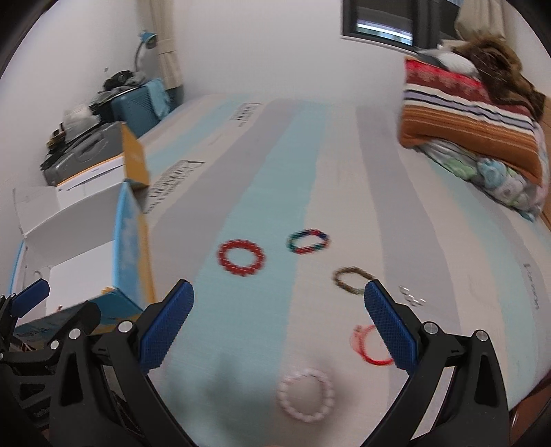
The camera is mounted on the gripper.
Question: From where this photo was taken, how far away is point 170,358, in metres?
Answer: 0.218 metres

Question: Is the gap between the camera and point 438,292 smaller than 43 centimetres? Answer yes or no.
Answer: yes

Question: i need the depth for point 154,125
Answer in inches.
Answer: 37.7 inches

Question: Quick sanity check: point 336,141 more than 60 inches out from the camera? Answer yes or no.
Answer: no

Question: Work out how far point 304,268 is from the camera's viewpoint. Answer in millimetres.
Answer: 327 millimetres

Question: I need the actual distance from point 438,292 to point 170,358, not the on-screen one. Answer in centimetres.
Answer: 43.2 centimetres

